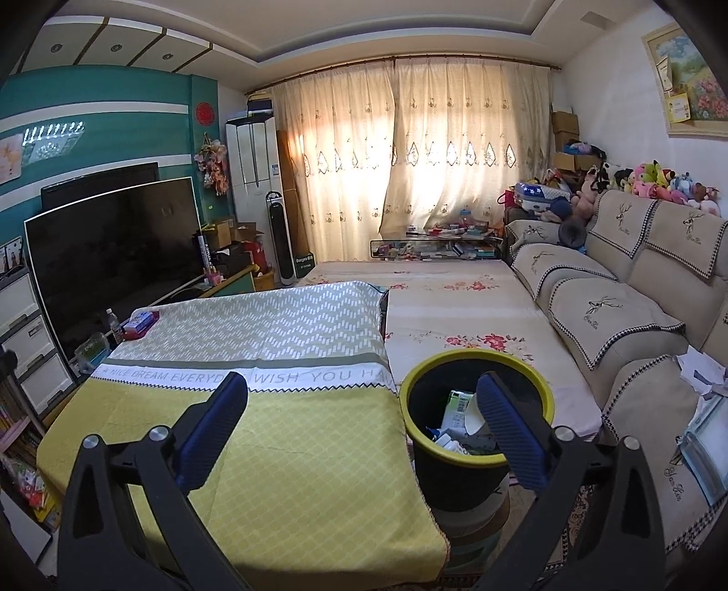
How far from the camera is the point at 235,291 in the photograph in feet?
6.870

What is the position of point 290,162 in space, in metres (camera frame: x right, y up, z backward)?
(-0.780, 1.494, -2.785)

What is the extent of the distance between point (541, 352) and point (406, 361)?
0.661m

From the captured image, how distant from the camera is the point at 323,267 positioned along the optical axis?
9.104ft

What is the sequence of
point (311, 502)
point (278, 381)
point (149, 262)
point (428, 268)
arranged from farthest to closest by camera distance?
point (428, 268), point (149, 262), point (278, 381), point (311, 502)

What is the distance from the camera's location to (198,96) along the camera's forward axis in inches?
71.67

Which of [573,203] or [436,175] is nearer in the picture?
[573,203]

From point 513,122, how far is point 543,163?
52.3cm

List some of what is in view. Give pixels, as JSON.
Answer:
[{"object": "beige sofa", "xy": [637, 318]}]

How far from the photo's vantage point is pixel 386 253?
275.0 centimetres

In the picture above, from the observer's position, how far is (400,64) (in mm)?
2104

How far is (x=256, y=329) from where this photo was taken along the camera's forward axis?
1.674 feet

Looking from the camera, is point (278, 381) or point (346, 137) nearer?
point (278, 381)

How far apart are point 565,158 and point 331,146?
7.681 feet

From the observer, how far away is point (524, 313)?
1.448 meters

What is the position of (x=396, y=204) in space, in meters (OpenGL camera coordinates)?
(0.366, 0.981, -2.821)

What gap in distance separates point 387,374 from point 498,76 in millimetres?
3123

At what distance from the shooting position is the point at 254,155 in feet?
7.747
